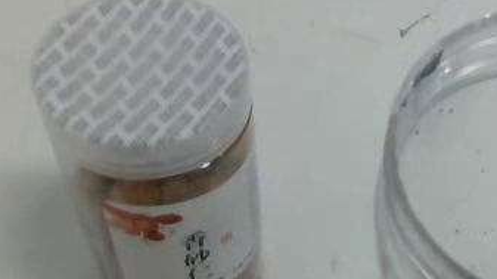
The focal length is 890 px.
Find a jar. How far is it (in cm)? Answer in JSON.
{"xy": [142, 76], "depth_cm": 26.8}
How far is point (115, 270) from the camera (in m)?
0.318
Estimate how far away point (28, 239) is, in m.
0.370
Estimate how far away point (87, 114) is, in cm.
25.8
